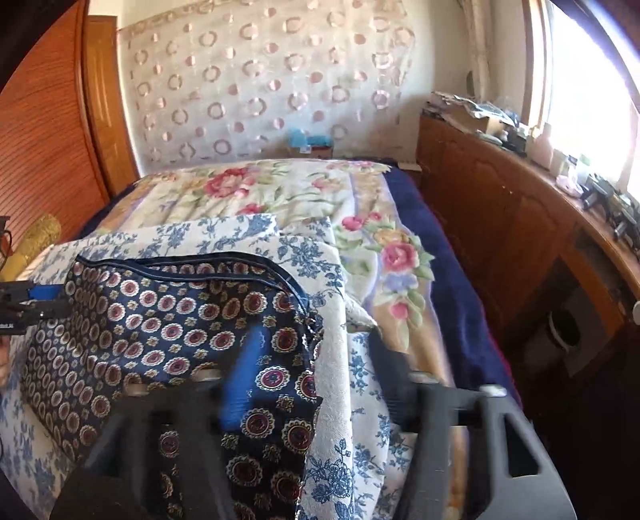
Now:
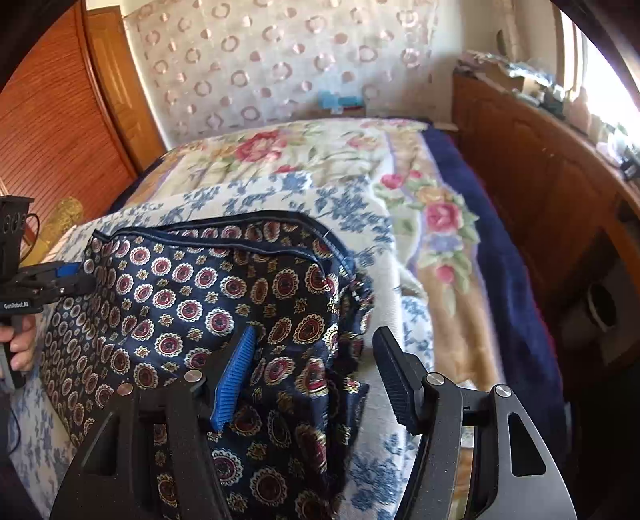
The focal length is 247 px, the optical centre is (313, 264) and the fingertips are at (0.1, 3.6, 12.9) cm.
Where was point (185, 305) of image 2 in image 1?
[168, 328]
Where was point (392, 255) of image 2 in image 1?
[343, 296]
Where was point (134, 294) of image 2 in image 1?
[126, 322]
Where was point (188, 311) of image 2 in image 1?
[171, 332]
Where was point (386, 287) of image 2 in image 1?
[334, 324]
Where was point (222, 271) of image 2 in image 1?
[200, 300]
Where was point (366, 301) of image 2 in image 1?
[317, 334]
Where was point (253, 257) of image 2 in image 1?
[225, 284]
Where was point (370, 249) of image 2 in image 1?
[322, 292]
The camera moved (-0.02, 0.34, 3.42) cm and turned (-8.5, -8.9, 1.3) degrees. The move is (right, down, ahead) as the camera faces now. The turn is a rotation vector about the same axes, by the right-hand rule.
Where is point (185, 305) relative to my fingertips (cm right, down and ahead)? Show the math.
Same point in image 1: (168, 328)
Lens distortion: too large to triangulate
Depth ~ 14.1 cm
Right of the camera ~ -8.2 cm
Down from the camera ~ 2.6 cm
Offset = (right, down, depth) - fingertips = (-8.2, 2.6, 14.1) - (0.1, 3.6, 12.9) = (-8.3, -1.0, 1.2) cm
Between the fingers? no
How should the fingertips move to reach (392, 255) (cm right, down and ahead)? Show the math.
Same point in image 1: (343, 296)
Lens distortion: too large to triangulate
Depth ~ 16.1 cm
Right of the camera ~ 5.3 cm
Down from the camera ~ -0.6 cm
Offset = (right, down, depth) - fingertips = (5.3, -0.6, 16.1) - (0.1, 3.6, 12.9) = (5.2, -4.2, 3.2) cm
Between the fingers? no
